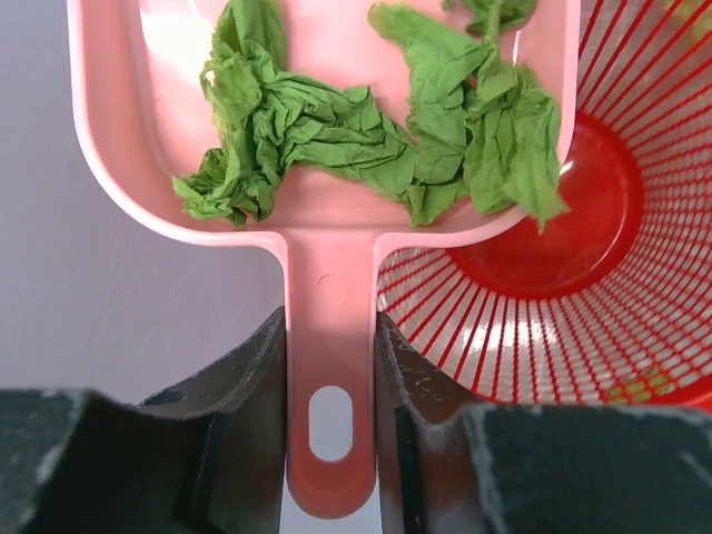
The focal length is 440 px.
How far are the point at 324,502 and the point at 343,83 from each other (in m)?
0.129

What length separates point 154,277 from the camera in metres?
0.240

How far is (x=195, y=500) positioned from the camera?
0.199 feet

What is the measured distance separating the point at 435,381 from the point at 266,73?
0.109 m

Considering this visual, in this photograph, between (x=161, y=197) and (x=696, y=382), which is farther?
(x=696, y=382)

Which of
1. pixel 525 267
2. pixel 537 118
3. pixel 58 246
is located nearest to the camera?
pixel 537 118

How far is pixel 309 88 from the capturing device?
139 millimetres

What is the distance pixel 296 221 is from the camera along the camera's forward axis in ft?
0.489

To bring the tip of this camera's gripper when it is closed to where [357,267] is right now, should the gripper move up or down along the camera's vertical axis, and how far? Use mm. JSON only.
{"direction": "up", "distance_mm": 18}

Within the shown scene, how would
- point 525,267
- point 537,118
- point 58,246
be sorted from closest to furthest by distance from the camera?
point 537,118 → point 58,246 → point 525,267

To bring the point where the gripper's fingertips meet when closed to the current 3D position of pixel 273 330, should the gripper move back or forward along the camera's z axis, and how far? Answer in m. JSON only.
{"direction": "back", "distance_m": 0.031}

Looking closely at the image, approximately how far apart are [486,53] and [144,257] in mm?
196

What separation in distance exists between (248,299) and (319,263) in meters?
0.202

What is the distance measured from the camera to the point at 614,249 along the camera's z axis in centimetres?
38.7

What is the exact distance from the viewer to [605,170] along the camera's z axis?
0.380m

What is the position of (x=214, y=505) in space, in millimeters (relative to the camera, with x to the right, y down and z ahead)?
(-21, 36, 65)

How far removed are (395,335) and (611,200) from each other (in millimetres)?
353

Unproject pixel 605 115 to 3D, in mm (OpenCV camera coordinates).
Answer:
(206, -127, 354)

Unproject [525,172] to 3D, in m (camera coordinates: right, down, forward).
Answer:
(0.052, -0.029, 0.132)

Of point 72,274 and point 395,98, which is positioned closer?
point 395,98

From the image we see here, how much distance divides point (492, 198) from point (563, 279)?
30.7 cm

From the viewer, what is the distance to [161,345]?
23.6 centimetres

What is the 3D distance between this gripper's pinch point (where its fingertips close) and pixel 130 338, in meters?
0.129

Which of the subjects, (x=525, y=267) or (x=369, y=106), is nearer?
(x=369, y=106)

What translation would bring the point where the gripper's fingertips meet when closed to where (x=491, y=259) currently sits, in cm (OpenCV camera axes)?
(13.9, -2.7, 27.5)

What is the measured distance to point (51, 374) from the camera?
0.181m

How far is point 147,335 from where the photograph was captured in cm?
22.8
